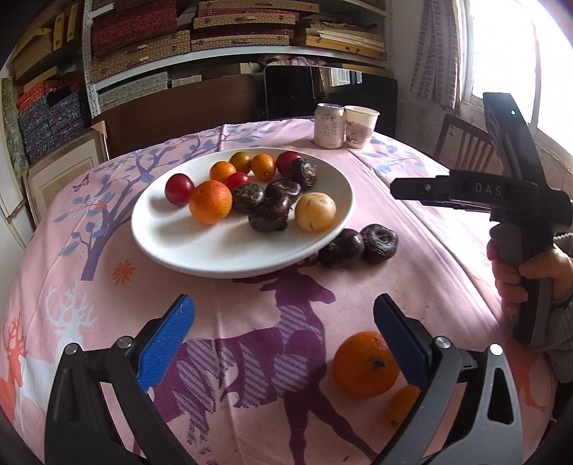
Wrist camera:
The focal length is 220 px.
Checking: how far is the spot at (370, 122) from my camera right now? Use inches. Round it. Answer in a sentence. The estimated depth of the spot at (370, 122) from the camera is 15 inches.
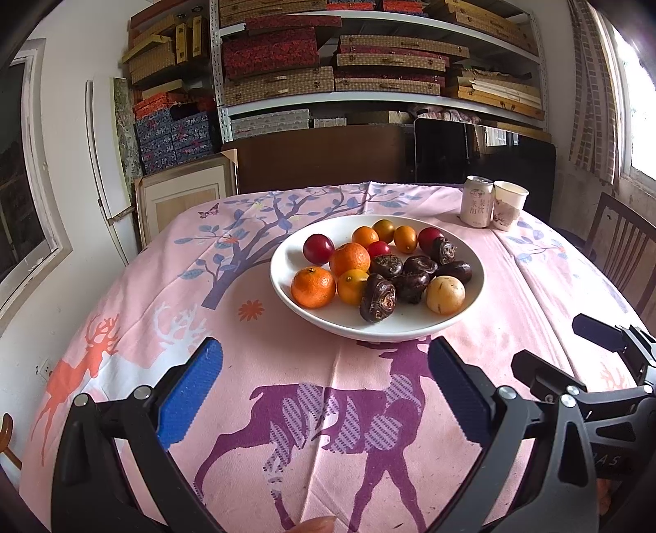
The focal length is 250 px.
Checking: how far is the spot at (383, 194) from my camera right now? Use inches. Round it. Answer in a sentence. The estimated depth of the spot at (383, 194) from the camera is 22 inches.
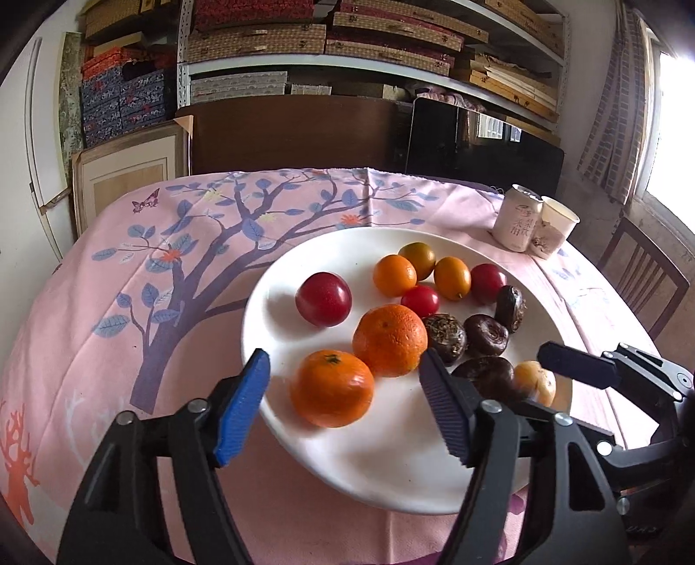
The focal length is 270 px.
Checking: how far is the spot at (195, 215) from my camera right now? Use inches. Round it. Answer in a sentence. The estimated depth of the spot at (195, 215) from the camera is 12 inches.
